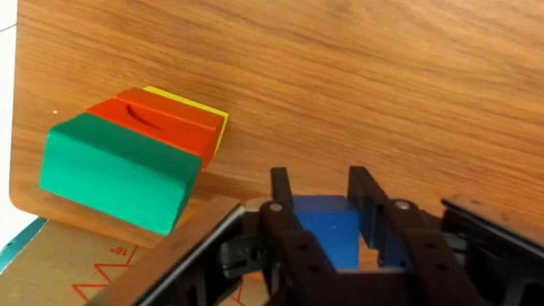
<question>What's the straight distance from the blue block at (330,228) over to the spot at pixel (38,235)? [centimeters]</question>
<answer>I get 25.7cm.</answer>
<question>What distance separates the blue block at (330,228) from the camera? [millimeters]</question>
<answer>155mm.</answer>
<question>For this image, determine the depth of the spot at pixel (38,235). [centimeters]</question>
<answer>Roughly 28.7cm.</answer>
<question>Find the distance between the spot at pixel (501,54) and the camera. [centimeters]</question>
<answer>The spot at pixel (501,54) sits about 22.8cm away.</answer>
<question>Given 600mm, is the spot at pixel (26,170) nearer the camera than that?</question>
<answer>Yes.</answer>
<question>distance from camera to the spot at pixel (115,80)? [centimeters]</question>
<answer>I'd say 25.0cm.</answer>
